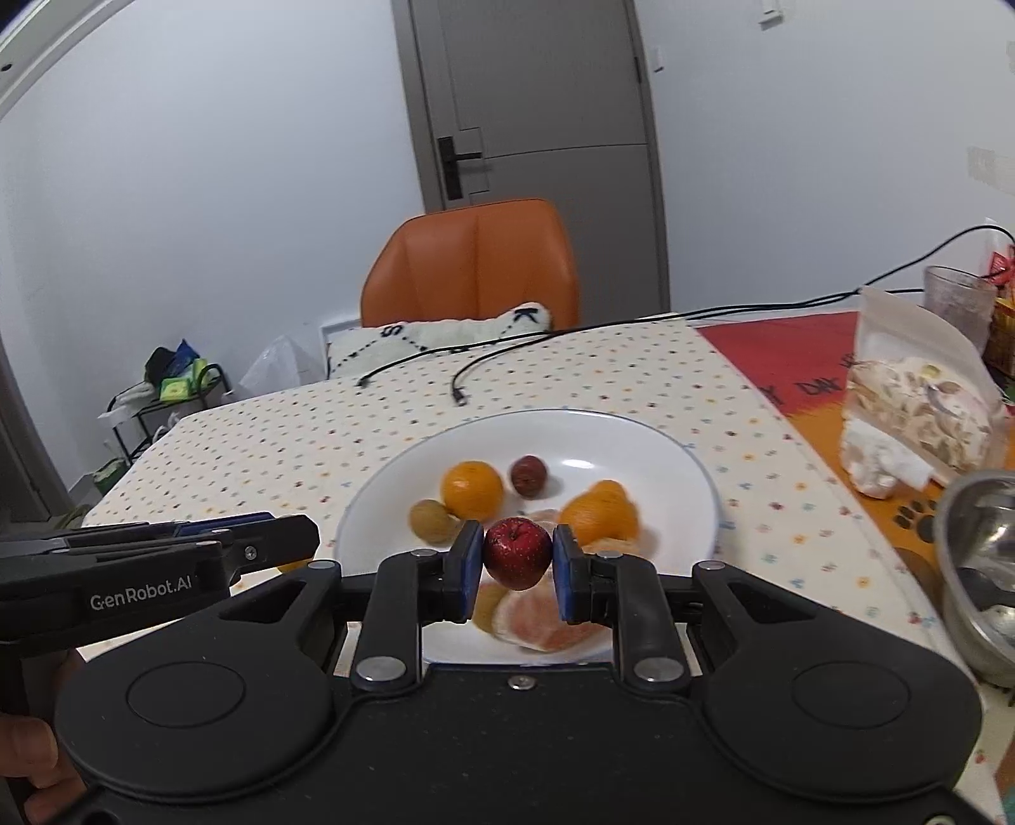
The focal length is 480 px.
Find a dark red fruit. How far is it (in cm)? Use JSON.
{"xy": [528, 475], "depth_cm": 29.9}
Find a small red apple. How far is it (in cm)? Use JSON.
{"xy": [517, 553], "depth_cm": 12.5}
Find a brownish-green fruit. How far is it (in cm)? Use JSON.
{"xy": [432, 522], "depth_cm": 27.3}
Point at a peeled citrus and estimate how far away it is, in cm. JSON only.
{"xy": [540, 626], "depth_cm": 19.2}
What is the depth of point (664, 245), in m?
1.725
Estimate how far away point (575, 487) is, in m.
0.305
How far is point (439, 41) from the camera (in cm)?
128.5
